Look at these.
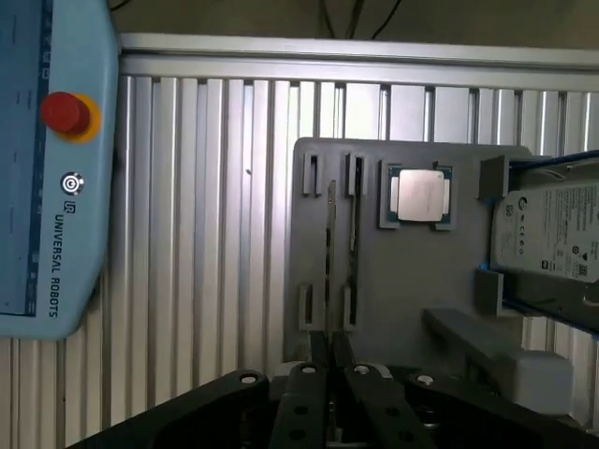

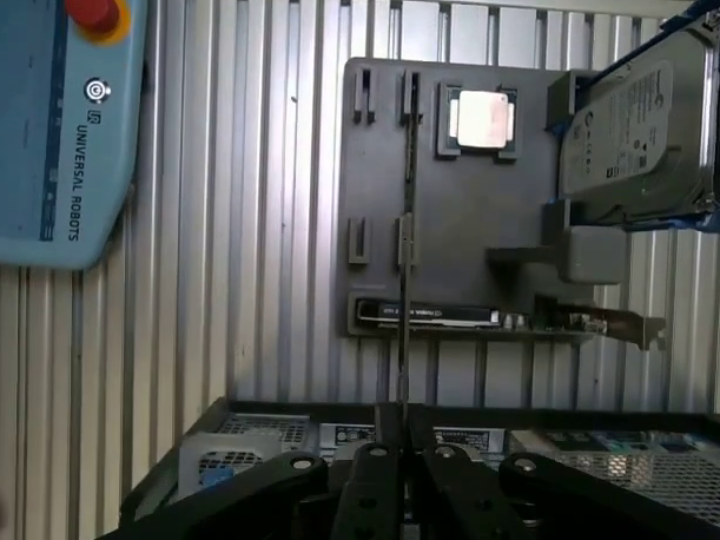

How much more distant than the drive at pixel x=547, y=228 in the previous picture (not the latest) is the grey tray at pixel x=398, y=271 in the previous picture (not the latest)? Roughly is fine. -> roughly 7 cm
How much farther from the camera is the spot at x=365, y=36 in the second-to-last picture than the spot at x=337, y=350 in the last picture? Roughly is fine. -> 76 cm
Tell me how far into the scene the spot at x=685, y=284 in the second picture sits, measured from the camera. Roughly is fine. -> roughly 38 cm
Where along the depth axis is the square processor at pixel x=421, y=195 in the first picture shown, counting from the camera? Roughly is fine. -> roughly 30 cm
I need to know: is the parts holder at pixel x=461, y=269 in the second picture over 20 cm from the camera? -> yes
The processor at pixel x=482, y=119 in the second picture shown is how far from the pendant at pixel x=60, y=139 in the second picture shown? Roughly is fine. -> roughly 30 cm
